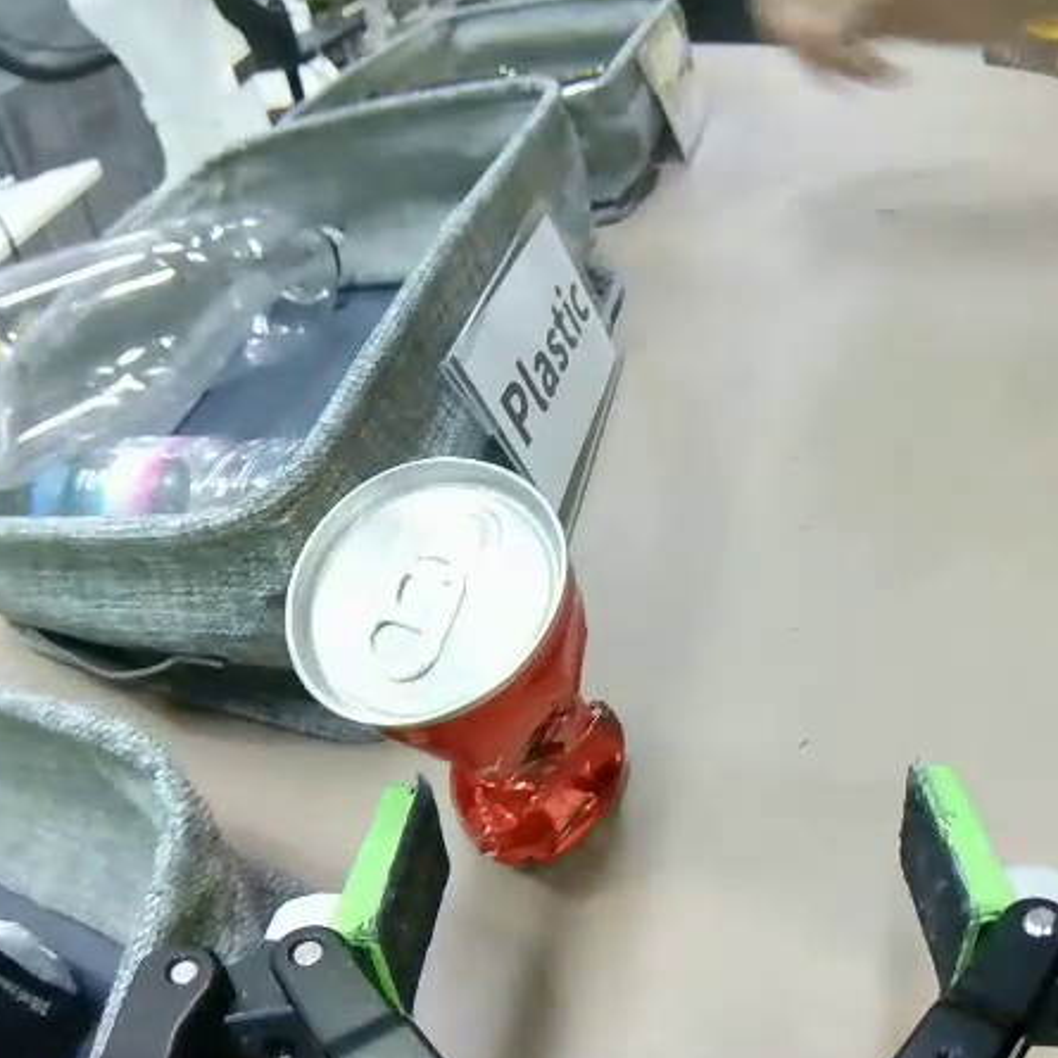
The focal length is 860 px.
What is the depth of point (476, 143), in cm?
38.9
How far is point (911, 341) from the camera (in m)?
0.380
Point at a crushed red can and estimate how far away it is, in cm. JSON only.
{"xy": [438, 628], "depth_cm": 14.2}
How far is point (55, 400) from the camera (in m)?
0.306
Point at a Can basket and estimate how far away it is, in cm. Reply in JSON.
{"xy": [576, 39], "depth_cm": 61.7}
